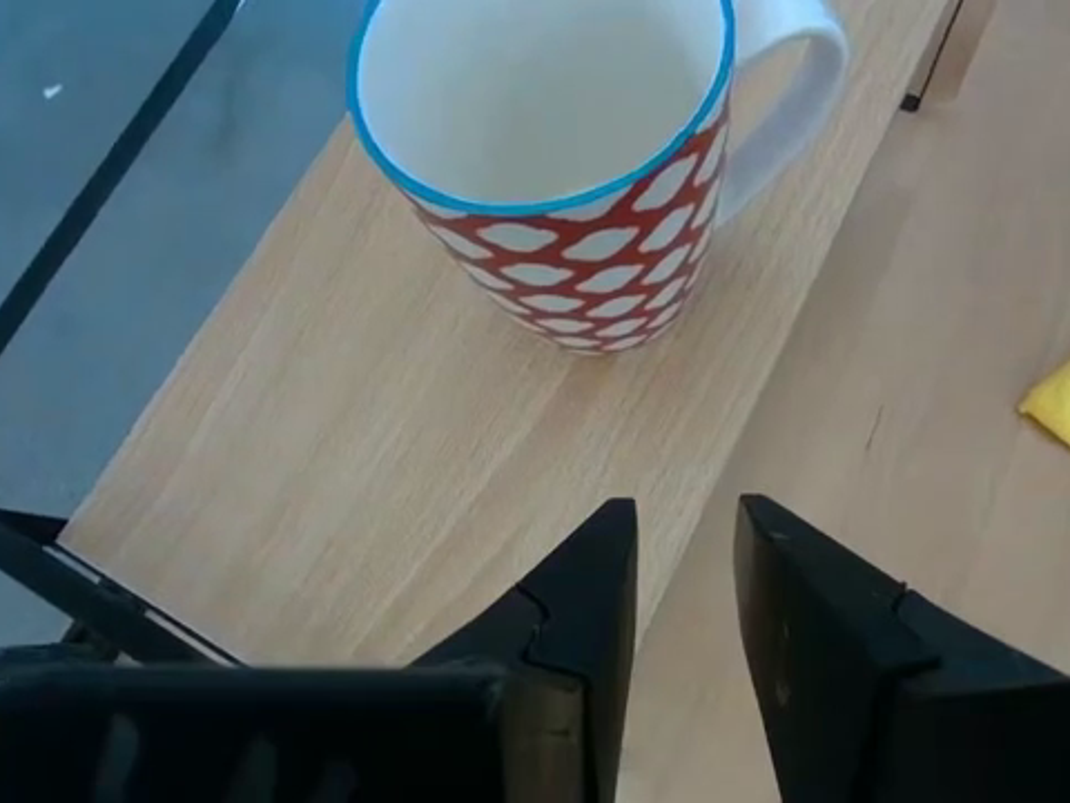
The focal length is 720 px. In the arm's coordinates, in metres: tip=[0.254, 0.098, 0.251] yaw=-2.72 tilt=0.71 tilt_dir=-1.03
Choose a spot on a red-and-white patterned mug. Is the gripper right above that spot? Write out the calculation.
Red-and-white patterned mug: at (547, 215)
Going straight down, the gripper lands at: (699, 631)
Error right in the picture: about -0.025 m
Error up in the picture: about 0.066 m
Picture right, in the arm's axes = (cos(yaw), sin(yaw)) = (cos(-2.72), sin(-2.72)) = (-0.912, -0.409)
Picture up, in the arm's axes = (-sin(yaw), cos(yaw)) = (0.409, -0.912)
Move = error right * picture right + error up * picture up = -0.025 * (-0.912, -0.409) + 0.066 * (0.409, -0.912) = (0.050, -0.050) m
Goal = tip + move = (0.254, 0.098) + (0.050, -0.050) = (0.304, 0.048) m
Distance to move = sqrt(0.050^2 + (-0.050)^2) = 0.071 m
Lined up (within 0.02 m)? 0.071 >= 0.02, so no
